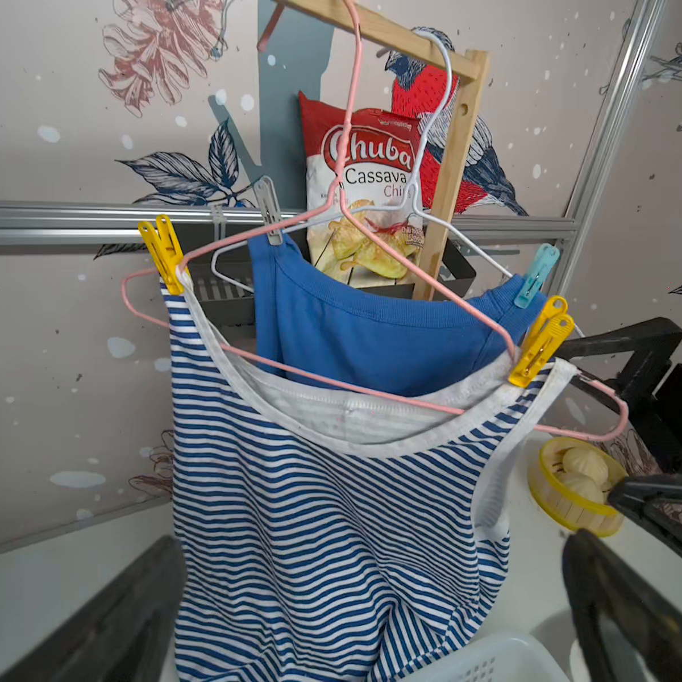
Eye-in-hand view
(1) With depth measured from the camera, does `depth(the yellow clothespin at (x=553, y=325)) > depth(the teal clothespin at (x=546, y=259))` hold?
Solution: No.
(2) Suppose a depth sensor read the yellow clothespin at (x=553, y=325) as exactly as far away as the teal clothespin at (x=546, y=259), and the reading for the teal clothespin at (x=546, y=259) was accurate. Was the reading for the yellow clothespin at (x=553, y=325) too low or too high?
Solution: Too high.
